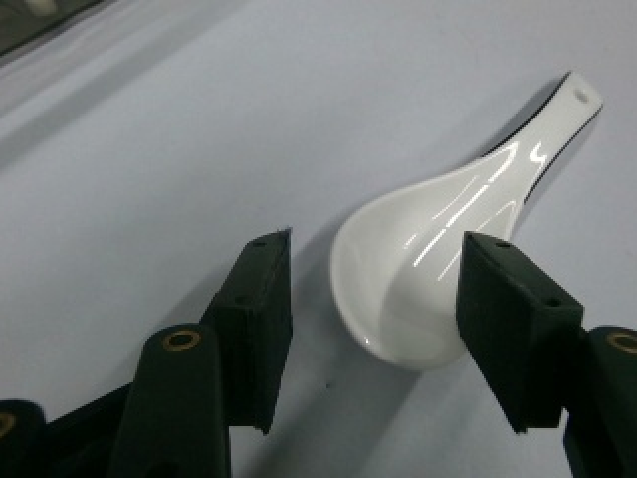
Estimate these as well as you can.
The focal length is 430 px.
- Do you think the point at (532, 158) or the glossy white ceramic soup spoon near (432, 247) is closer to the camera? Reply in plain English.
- Looking at the point at (532, 158) and the glossy white ceramic soup spoon near (432, 247), the camera sits closer to the glossy white ceramic soup spoon near (432, 247).
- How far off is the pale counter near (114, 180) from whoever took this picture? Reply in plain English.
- The pale counter near (114, 180) is at a depth of 5.1 inches.
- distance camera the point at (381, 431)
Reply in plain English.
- The camera is separated from the point at (381, 431) by 4.3 inches.
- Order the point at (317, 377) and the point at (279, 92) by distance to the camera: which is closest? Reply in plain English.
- Comparing how far the point at (317, 377) and the point at (279, 92) are from the camera, the nearer is the point at (317, 377).
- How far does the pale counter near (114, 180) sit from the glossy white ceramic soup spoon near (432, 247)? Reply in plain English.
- The distance from the glossy white ceramic soup spoon near (432, 247) to the pale counter near (114, 180) is 3.7 inches.
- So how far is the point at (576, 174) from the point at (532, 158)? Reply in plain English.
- Between the point at (576, 174) and the point at (532, 158), the distance is 0.7 inches.
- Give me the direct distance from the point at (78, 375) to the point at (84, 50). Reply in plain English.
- The actual distance between the point at (78, 375) and the point at (84, 50) is close to 4.1 inches.
